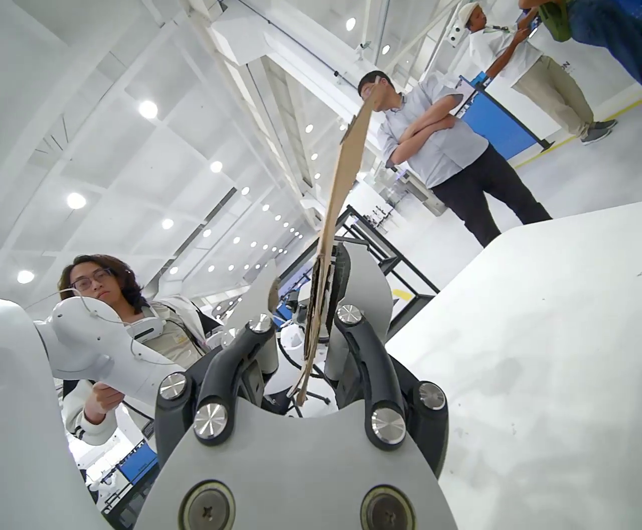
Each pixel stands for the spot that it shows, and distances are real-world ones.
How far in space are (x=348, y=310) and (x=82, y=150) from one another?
342.5 centimetres

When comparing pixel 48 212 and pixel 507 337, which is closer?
pixel 507 337

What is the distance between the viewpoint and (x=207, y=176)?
382.6 cm

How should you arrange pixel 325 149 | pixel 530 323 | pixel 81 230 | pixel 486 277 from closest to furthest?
1. pixel 530 323
2. pixel 486 277
3. pixel 81 230
4. pixel 325 149

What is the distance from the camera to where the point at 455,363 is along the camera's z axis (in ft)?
1.242

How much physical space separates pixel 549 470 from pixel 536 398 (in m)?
0.075

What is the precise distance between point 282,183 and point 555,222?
17.339 ft

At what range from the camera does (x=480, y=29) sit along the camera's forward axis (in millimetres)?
1954

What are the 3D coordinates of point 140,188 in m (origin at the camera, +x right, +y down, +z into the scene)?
(-2.204, -0.919, 3.112)

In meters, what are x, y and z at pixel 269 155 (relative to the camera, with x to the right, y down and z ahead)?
(-0.769, -1.920, 4.507)

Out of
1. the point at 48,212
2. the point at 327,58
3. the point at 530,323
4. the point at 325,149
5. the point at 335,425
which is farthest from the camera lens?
the point at 325,149

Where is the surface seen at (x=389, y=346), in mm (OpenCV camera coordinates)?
(207, 229, 635)

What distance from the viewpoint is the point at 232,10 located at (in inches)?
80.13

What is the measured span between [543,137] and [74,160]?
203.86 inches

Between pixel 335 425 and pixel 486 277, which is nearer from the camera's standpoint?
pixel 335 425

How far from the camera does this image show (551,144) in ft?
8.450

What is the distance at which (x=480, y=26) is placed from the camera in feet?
6.374

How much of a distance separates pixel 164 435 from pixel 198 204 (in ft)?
14.683

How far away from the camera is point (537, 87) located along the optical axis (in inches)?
75.74

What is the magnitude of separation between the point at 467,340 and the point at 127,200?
151.58 inches

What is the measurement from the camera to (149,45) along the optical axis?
2.170 metres

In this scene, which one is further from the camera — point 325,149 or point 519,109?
point 325,149

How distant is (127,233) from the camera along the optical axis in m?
3.379
